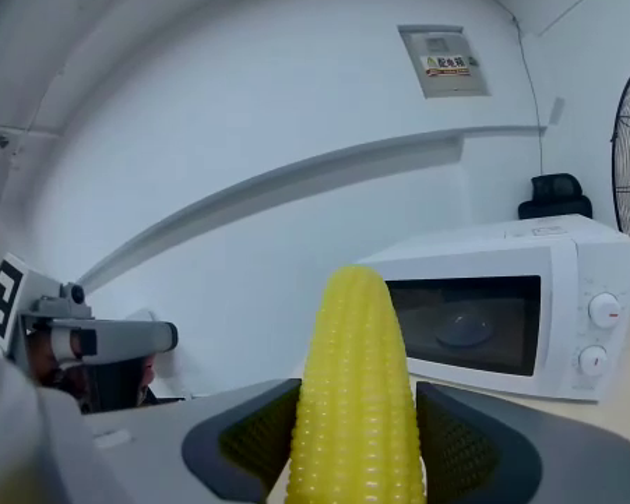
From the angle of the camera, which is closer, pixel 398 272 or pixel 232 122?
pixel 398 272

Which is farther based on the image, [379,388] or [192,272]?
[192,272]

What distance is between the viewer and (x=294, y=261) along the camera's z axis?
130.2 cm

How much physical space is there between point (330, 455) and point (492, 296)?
285mm

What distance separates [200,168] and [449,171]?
146.5cm

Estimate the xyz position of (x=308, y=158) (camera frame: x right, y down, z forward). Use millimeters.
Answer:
(-46, -485, 1082)

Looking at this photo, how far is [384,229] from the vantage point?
118.6 centimetres

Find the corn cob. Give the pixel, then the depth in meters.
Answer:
[349,380], 0.068 meters

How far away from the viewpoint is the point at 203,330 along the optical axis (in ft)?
4.863

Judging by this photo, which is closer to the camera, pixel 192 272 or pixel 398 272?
pixel 398 272

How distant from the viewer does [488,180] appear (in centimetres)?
95.4

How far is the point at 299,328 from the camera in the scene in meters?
1.344

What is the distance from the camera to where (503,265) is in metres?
0.196

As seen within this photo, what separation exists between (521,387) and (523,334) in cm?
9.9

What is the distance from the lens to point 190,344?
59.98 inches

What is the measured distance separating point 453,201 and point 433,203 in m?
0.129

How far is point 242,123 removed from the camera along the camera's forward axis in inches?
44.43

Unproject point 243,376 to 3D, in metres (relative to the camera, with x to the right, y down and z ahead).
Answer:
(-0.589, 0.938, 1.471)
